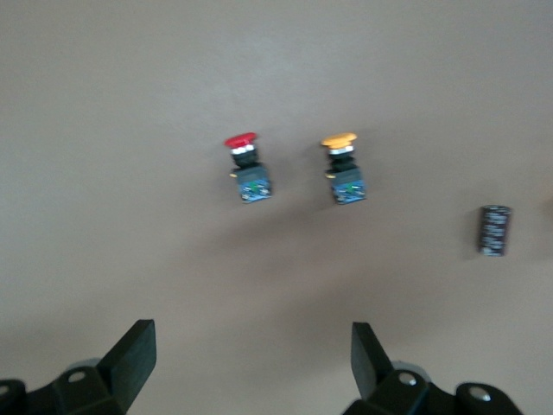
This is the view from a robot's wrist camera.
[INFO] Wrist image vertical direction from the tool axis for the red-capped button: Up.
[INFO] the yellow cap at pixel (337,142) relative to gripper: Right: 8.0 cm, up: 11.0 cm, forward: 23.4 cm.
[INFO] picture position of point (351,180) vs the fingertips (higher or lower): Higher.
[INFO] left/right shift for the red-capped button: Left: 2.7 cm.
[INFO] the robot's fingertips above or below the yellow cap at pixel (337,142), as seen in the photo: Below.
